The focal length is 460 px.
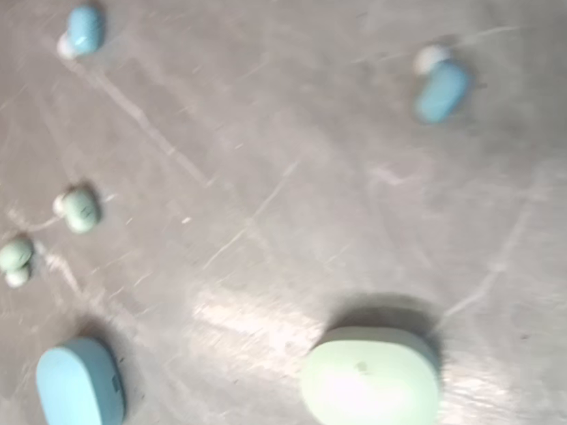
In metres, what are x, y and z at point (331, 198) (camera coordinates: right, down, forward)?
(0.022, -0.006, 0.211)

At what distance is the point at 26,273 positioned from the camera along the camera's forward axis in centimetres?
27.7

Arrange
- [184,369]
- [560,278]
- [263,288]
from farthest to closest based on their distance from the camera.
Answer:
[184,369], [263,288], [560,278]

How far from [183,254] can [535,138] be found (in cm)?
16.9

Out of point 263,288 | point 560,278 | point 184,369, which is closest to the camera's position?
point 560,278

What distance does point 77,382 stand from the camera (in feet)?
0.80

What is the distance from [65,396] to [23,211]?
10.6 centimetres

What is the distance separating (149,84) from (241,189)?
0.232 ft

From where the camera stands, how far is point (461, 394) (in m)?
0.20

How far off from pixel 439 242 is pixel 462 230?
11 millimetres

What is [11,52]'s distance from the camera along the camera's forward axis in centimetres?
26.4

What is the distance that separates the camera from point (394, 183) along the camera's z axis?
0.660ft

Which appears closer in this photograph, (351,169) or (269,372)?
(351,169)

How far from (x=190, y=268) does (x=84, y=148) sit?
0.287 feet

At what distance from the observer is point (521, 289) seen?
7.45 inches

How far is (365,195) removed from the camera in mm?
206

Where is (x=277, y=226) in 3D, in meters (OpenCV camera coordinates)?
(-0.003, 0.006, 0.222)

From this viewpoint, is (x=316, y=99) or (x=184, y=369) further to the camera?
(x=184, y=369)

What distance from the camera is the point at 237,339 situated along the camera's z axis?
23.6 centimetres

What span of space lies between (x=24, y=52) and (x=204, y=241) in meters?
0.15

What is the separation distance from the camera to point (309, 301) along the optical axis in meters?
0.22

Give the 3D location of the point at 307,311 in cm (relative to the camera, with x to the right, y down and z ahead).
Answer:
(1.1, 4.5, 22.1)

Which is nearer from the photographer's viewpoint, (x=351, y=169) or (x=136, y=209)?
(x=351, y=169)
